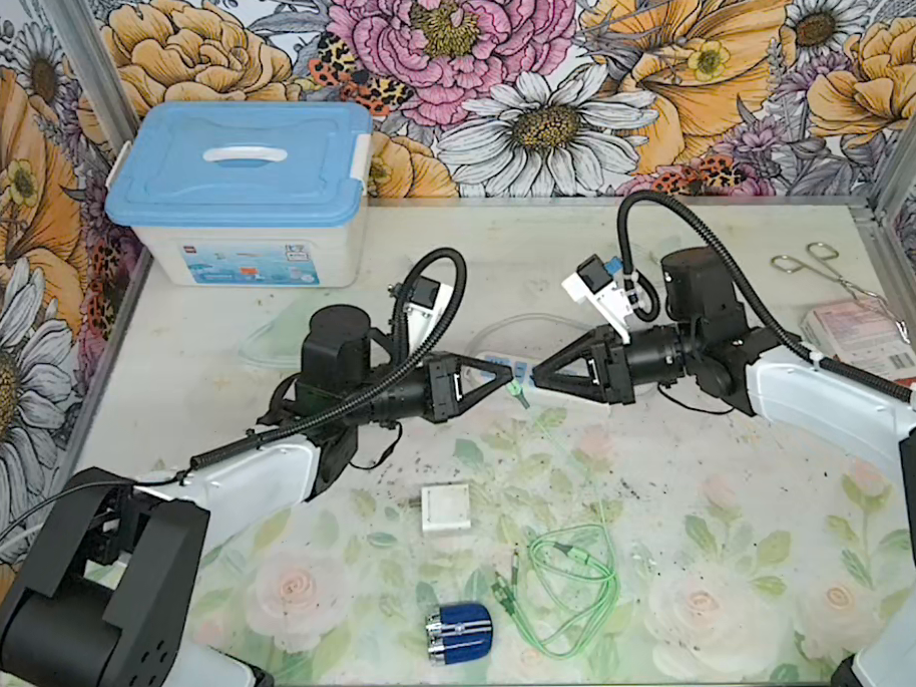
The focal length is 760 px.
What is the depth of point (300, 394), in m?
0.72
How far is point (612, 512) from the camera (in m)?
0.91
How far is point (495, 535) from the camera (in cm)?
89.7
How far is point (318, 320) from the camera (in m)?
0.71
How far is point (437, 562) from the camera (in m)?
0.88
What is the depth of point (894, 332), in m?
1.02
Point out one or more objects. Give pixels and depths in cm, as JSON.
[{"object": "blue lid storage box", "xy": [218, 221], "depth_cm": 99.1}, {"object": "metal surgical scissors", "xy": [818, 253], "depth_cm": 117.5}]
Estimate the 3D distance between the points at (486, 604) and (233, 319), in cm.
53.9
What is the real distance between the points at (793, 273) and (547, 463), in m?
0.49
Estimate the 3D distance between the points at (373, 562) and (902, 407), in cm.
59.4
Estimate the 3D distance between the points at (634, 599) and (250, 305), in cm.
65.7
